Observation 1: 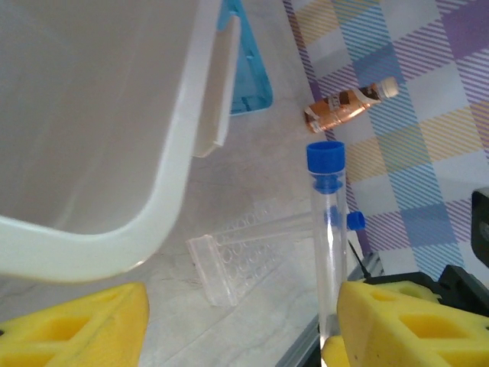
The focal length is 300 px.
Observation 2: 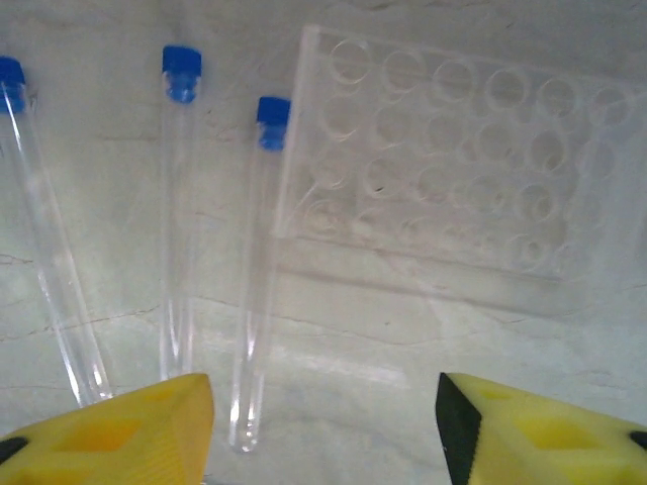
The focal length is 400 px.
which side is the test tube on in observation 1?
right
